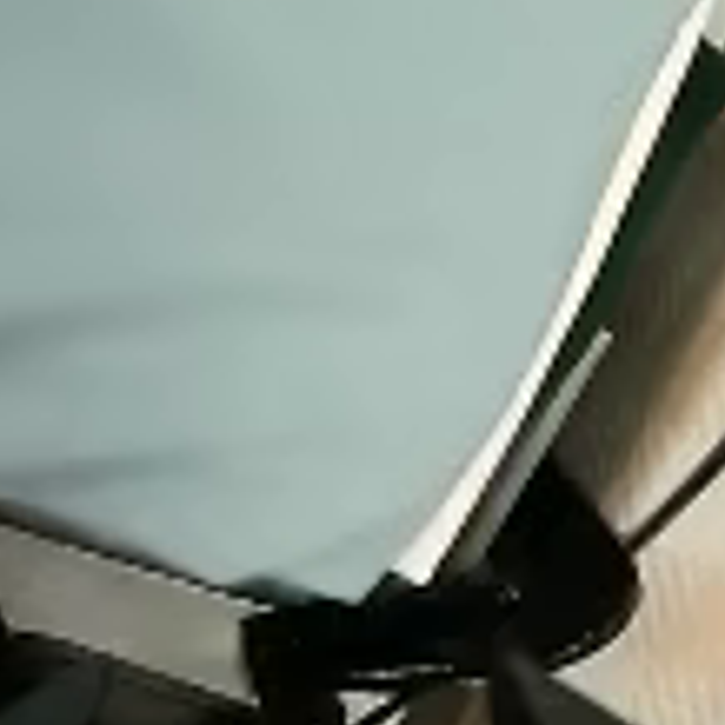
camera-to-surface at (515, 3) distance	415 mm.
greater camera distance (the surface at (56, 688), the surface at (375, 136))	The surface at (375, 136).
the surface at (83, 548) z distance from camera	458 mm.
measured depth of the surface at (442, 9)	408 mm.
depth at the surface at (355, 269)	421 mm.
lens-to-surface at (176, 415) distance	419 mm.
